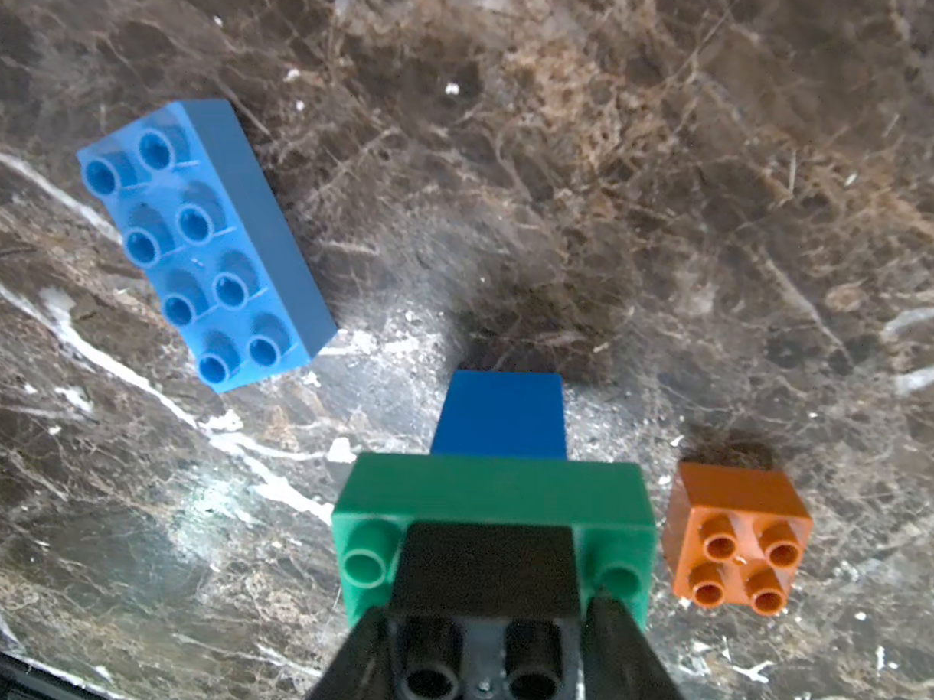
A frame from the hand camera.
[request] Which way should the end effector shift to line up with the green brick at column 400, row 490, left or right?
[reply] left
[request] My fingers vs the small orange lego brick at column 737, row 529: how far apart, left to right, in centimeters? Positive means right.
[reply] 6.6
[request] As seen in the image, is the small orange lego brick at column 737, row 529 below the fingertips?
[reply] no
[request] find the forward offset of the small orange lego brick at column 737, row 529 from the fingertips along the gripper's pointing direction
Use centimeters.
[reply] 4.2
